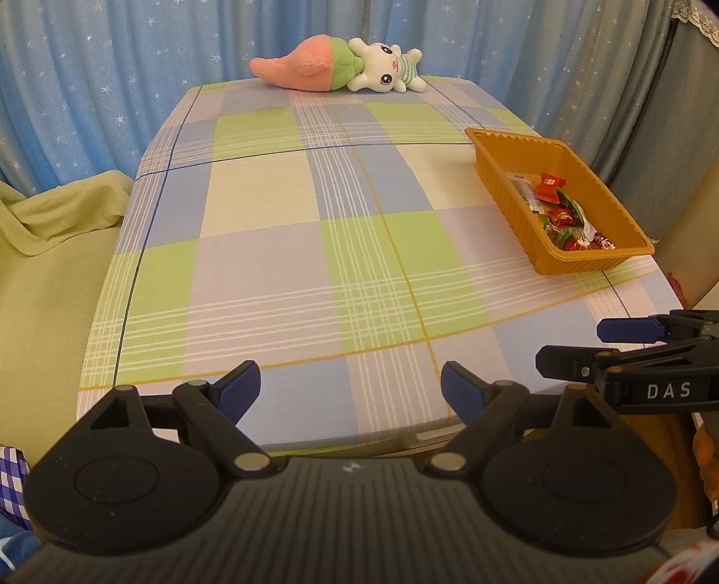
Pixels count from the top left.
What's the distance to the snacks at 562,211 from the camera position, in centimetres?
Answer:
41.2 centimetres.
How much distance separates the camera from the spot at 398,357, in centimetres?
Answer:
29.2 centimetres.
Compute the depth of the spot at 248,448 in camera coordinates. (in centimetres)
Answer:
6.5 centimetres.
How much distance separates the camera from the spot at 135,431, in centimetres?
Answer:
6.2 centimetres.
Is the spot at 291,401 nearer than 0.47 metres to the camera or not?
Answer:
Yes.
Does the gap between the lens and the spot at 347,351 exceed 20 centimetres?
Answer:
Yes.
